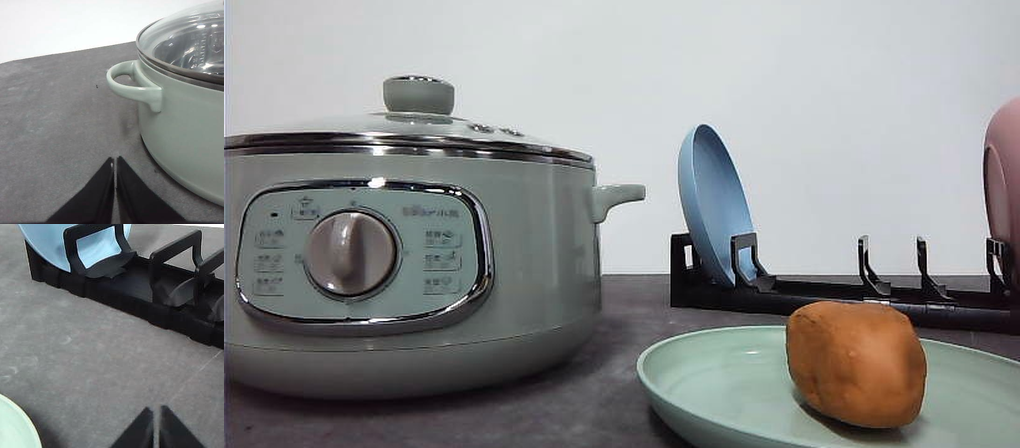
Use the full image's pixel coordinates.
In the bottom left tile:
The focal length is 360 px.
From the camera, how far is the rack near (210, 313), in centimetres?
35 cm
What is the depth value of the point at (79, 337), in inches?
15 in
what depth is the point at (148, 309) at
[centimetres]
39 cm
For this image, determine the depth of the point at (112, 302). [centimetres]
42 cm
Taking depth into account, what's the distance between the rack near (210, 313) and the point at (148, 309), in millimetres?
70 mm
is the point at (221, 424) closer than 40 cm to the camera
yep
